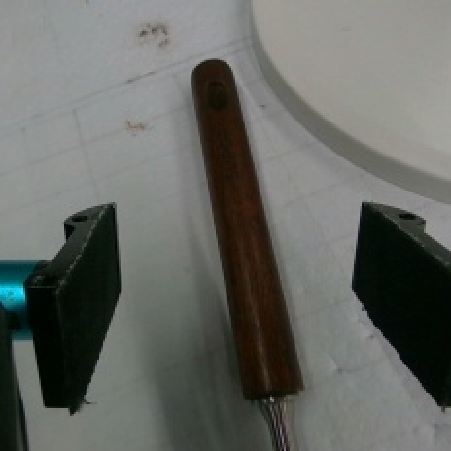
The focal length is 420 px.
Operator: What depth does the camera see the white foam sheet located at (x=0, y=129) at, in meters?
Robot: It's roughly 0.189 meters from the lens.
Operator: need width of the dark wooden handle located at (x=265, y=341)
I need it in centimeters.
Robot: 1.6 centimeters
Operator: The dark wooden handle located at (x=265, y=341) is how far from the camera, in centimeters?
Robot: I'd estimate 11.9 centimeters.
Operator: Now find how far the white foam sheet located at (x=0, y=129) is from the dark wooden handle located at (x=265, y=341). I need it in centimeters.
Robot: ~14.8 centimeters
